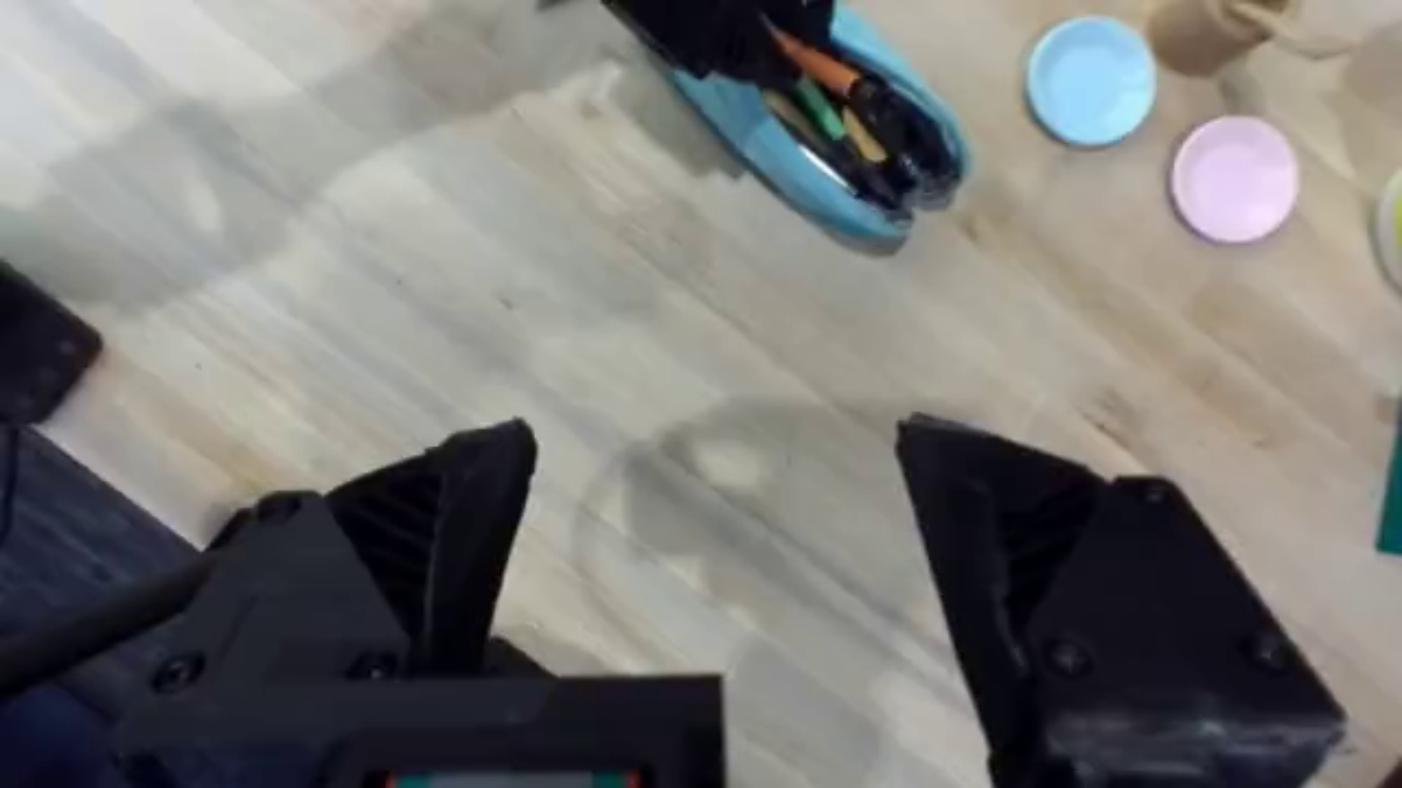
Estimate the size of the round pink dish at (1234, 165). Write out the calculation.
Actual size ≈ 7.8 cm
Opposite edges: (1235, 117), (1235, 241)
Apparent size = 241 − 117 = 124 px
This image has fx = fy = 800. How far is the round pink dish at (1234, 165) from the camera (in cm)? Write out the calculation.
Depth = focal length × actual size / apparent size = 800 × 7.8 / 124 = 50.3 cm
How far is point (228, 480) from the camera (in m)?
0.50
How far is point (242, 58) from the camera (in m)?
0.49
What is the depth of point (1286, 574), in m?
0.52
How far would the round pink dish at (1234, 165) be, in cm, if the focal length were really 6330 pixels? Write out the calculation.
Depth = focal length × actual size / apparent size = 6330 × 7.8 / 124 = 398.2 cm
